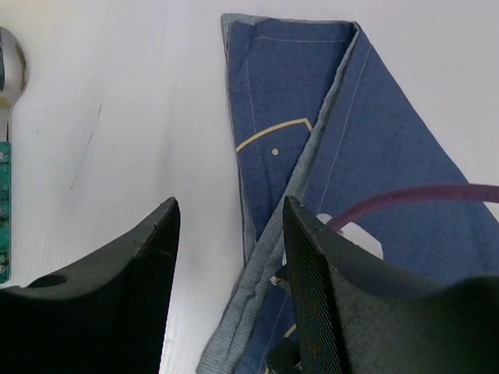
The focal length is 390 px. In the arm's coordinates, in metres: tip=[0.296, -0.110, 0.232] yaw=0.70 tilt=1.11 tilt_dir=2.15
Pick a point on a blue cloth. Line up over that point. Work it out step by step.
Blue cloth: at (329, 135)
Where the gripper would land: (174, 225)
Offset right in the picture ~ 0.155 m
Offset up in the picture ~ 0.091 m
Picture right, in the arm's axes = (cos(yaw), sin(yaw)) = (cos(0.70), sin(0.70)) = (0.765, 0.644)
Picture up, in the arm's axes = (-sin(yaw), cos(yaw)) = (-0.644, 0.765)
Move = offset right * picture right + offset up * picture up = 0.155 * (0.765, 0.644) + 0.091 * (-0.644, 0.765) = (0.060, 0.169) m
Goal = tip + move = (0.296, -0.110) + (0.060, 0.169) = (0.356, 0.059) m
Distance to move = sqrt(0.060**2 + 0.169**2) = 0.179 m
Lined up before moving (within 0.02 m)? 0.179 >= 0.02, so no
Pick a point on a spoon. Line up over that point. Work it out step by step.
Spoon: at (1, 66)
Where the gripper would land: (174, 225)
Offset right in the picture ~ -0.147 m
Offset up in the picture ~ 0.127 m
Picture right, in the arm's axes = (cos(yaw), sin(yaw)) = (cos(0.70), sin(0.70)) = (0.765, 0.644)
Picture up, in the arm's axes = (-sin(yaw), cos(yaw)) = (-0.644, 0.765)
Move = offset right * picture right + offset up * picture up = -0.147 * (0.765, 0.644) + 0.127 * (-0.644, 0.765) = (-0.194, 0.002) m
Goal = tip + move = (0.296, -0.110) + (-0.194, 0.002) = (0.102, -0.108) m
Distance to move = sqrt((-0.194)**2 + 0.002**2) = 0.194 m
Lined up before moving (within 0.02 m)? 0.194 >= 0.02, so no
